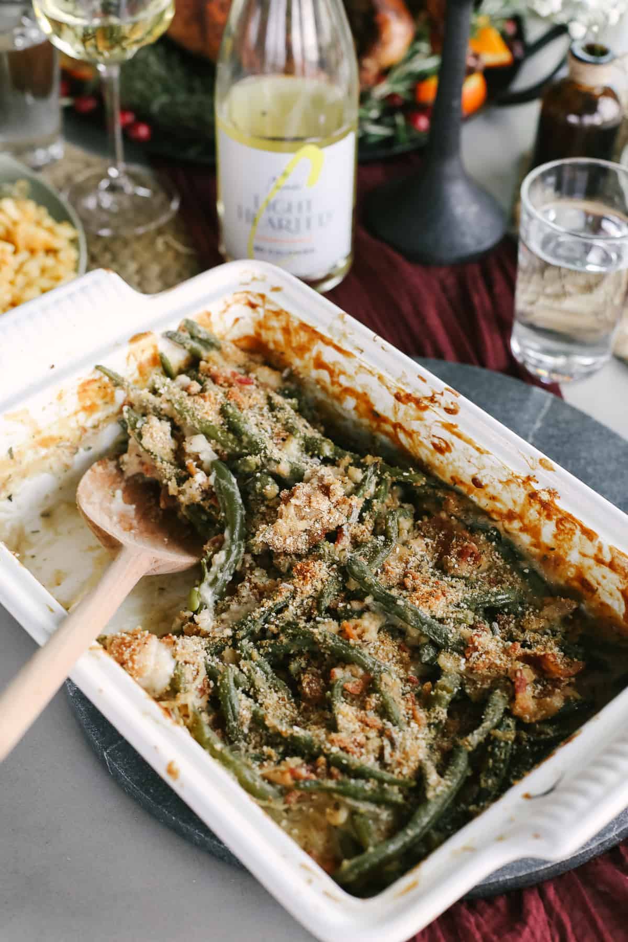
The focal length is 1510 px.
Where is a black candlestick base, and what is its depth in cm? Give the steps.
Location: (436, 216)
Edge pixels: (366, 210), (505, 223)
Apparent size = sqrt((505 - 366)**2 + (223 - 210)**2) = 140 px
True size ~ 8.9 cm
Depth = focal length * true size / apparent size = 1510 * 8.9 / 140 = 96.0 cm
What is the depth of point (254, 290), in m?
0.789
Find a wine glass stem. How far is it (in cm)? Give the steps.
Location: (113, 120)
Edge pixels: (109, 65), (118, 180)
Apparent size = sqrt((118 - 109)**2 + (180 - 65)**2) = 115 px
True size ~ 7.3 cm
Depth = focal length * true size / apparent size = 1510 * 7.3 / 115 = 95.9 cm
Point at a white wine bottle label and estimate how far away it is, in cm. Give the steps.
Location: (288, 203)
Edge pixels: (220, 179), (350, 226)
Apparent size = sqrt((350 - 220)**2 + (226 - 179)**2) = 138 px
True size ~ 8.1 cm
Depth = focal length * true size / apparent size = 1510 * 8.1 / 138 = 88.6 cm
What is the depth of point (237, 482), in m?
0.748
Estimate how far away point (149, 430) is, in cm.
75.2
